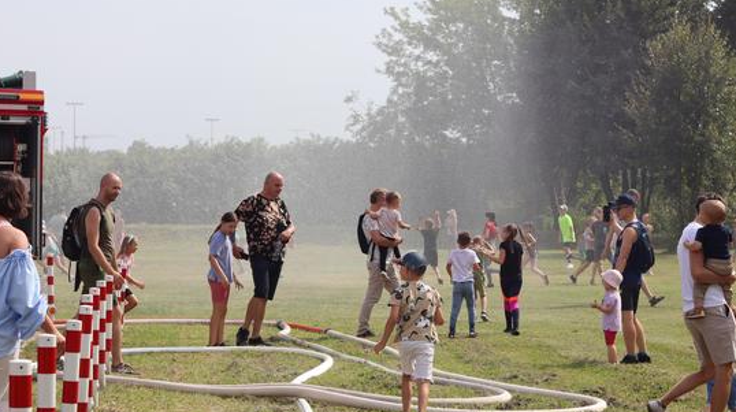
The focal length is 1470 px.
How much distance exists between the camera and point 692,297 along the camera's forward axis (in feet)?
36.0

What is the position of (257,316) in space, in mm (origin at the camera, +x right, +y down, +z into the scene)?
(-1269, 1277, 16885)

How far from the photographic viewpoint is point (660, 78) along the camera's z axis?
5198 cm

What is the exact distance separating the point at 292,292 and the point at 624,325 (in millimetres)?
17245

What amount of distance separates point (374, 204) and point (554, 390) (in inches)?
250

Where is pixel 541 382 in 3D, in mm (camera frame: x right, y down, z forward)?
(1673, 1706, 14208)

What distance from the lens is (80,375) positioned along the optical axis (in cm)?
924

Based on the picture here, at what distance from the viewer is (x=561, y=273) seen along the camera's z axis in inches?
1615

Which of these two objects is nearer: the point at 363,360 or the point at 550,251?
the point at 363,360

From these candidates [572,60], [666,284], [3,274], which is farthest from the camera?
[572,60]

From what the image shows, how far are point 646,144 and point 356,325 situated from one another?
3347 cm

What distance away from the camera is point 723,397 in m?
10.7

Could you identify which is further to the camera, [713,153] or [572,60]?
[572,60]

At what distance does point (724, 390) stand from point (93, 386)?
462 cm

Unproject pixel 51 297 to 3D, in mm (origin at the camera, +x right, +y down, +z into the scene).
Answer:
(-3270, 946, 15080)

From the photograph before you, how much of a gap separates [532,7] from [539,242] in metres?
10.4

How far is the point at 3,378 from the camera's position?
7.89 meters

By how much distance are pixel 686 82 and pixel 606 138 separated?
350 inches

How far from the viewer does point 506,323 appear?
20.5 m

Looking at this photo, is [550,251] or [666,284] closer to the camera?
[666,284]

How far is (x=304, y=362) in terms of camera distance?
619 inches

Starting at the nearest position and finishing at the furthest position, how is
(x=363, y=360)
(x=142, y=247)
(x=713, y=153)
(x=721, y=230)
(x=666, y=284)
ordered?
(x=721, y=230) → (x=363, y=360) → (x=666, y=284) → (x=713, y=153) → (x=142, y=247)

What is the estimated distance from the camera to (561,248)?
6183 cm
